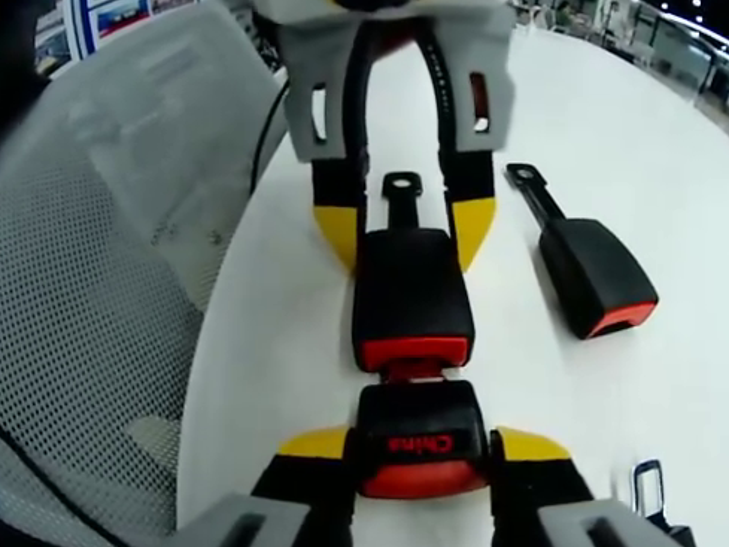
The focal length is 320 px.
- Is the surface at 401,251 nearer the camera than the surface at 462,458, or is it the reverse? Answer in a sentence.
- Comparing the surface at 401,251 with the surface at 462,458, the nearer to the camera is the surface at 462,458.
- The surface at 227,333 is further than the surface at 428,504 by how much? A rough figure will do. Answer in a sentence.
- The difference in camera distance, the surface at 227,333 minus the surface at 428,504, is 0.06 m.
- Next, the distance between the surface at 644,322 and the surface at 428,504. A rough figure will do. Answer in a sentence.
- Between the surface at 644,322 and the surface at 428,504, the distance is 0.16 m.
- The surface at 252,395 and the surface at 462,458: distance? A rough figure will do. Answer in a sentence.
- As the crow flies, the surface at 252,395 to the surface at 462,458 is 0.10 m.
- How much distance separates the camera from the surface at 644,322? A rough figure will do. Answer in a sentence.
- The estimated depth of the surface at 644,322 from the camera is 0.13 m.
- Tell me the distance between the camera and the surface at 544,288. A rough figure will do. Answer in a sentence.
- The surface at 544,288 lies at roughly 0.16 m from the camera.
